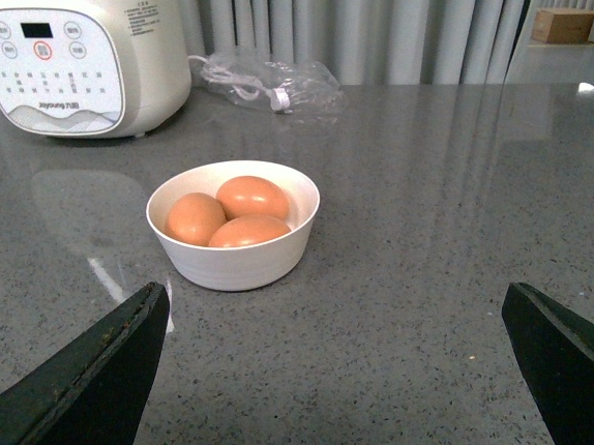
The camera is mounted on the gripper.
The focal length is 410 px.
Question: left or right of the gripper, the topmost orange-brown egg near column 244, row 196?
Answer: left

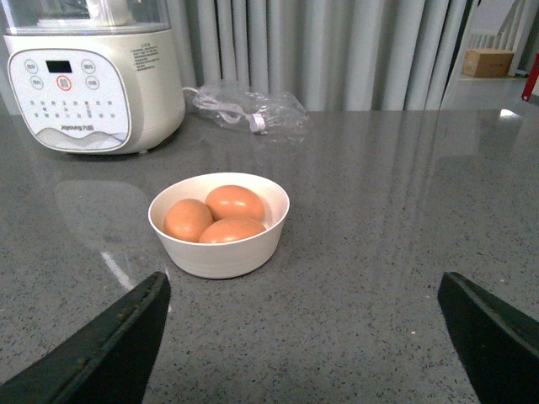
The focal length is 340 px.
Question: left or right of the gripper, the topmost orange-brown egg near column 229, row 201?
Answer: left

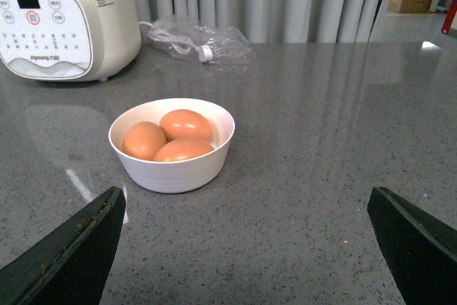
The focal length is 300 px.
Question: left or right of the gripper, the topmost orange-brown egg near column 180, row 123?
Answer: left

